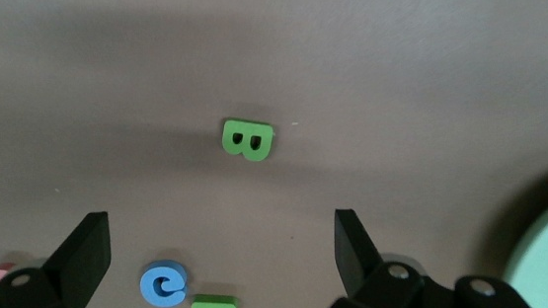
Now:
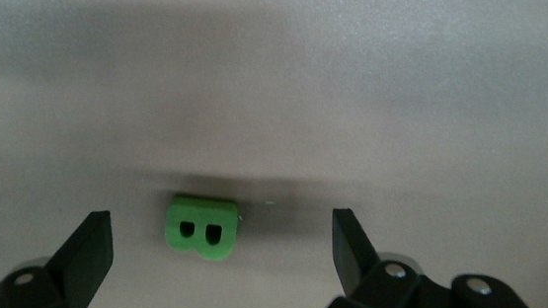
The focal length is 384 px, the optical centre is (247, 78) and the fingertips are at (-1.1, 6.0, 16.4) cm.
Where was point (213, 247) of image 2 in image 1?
[255, 151]
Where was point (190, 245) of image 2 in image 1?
[239, 149]
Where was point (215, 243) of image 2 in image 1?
[256, 148]
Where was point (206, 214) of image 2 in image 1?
[251, 128]
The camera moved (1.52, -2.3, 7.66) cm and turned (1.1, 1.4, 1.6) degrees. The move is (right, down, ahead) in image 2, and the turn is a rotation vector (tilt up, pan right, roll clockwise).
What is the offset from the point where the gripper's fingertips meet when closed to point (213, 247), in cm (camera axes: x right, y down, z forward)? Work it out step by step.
Same point in image 1: (255, 151)
Lens distortion: small
With the camera's turn undone = (255, 151) rotated by (-1.1, -1.4, -1.6) degrees = (248, 159)
Parallax in y = 159 − 247 = -88 px
Pixels from centre = 159 − 78 = 81 px
Depth = (focal length × move down − pixels from centre × move ahead) ÷ parallax = (384 × (-2.3) − 81 × 7.66) ÷ (-88) = (-883.2 − 620.46) ÷ (-88) = -1503.66 ÷ (-88) = 17.1 cm
Right of the camera = (x − centre x) × depth ÷ focal length = (213 − 247) × 17.1 ÷ 384 = -1.5 cm
Down from the camera = (y − centre y) × depth ÷ focal length = (247 − 78) × 17.1 ÷ 384 = 7.5 cm
From the fingertips = (right, down, depth) − fingertips = (-1.5, 7.5, 17.1) − (-1.1, 6.0, 16.4) = (-0.4, 1.5, 0.7) cm
Between the fingers? maybe
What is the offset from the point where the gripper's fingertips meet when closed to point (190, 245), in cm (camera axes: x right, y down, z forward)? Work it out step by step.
Same point in image 1: (239, 149)
Lens distortion: small
With the camera's turn undone = (239, 149) rotated by (-1.1, -1.4, -1.6) degrees = (232, 157)
Parallax in y = 157 − 245 = -88 px
Pixels from centre = 157 − 78 = 79 px
Depth = (focal length × move down − pixels from centre × move ahead) ÷ parallax = (384 × (-2.3) − 79 × 7.66) ÷ (-88) = (-883.2 − 605.14) ÷ (-88) = -1488.34 ÷ (-88) = 16.9 cm
Right of the camera = (x − centre x) × depth ÷ focal length = (190 − 247) × 16.9 ÷ 384 = -2.5 cm
Down from the camera = (y − centre y) × depth ÷ focal length = (245 − 78) × 16.9 ÷ 384 = 7.3 cm
From the fingertips = (right, down, depth) − fingertips = (-2.5, 7.3, 16.9) − (-1.1, 6.0, 16.4) = (-1.4, 1.3, 0.5) cm
Between the fingers? maybe
